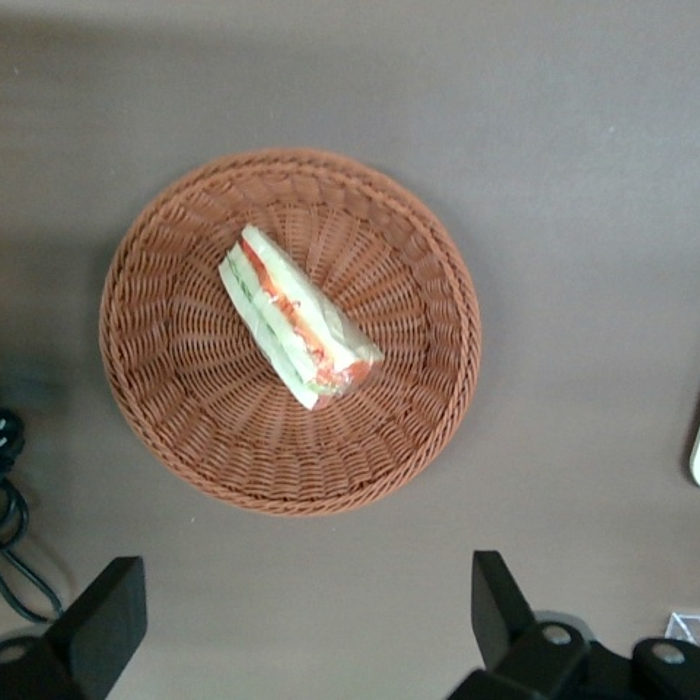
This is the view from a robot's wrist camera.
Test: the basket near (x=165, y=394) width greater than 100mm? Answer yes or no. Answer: yes
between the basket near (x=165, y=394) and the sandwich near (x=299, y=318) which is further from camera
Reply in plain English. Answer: Measured from the camera, the farther of the basket near (x=165, y=394) and the sandwich near (x=299, y=318) is the basket.
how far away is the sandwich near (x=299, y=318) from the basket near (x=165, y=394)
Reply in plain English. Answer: Between the basket near (x=165, y=394) and the sandwich near (x=299, y=318), the distance is 164mm.
